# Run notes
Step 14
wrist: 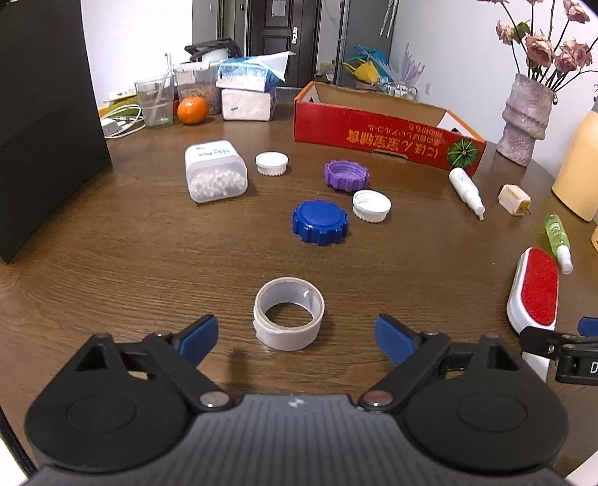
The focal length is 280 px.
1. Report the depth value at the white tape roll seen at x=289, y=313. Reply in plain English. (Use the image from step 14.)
19.9 centimetres from the camera.
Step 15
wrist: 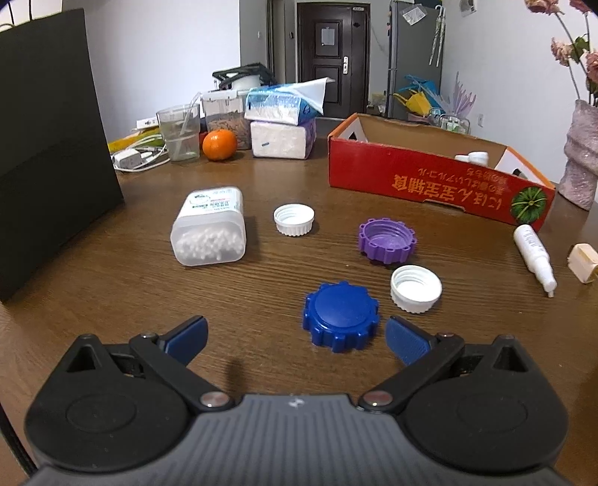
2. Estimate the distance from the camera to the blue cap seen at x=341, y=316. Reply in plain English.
That's 17.8 centimetres.
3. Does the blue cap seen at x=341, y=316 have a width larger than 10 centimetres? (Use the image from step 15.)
Nope.
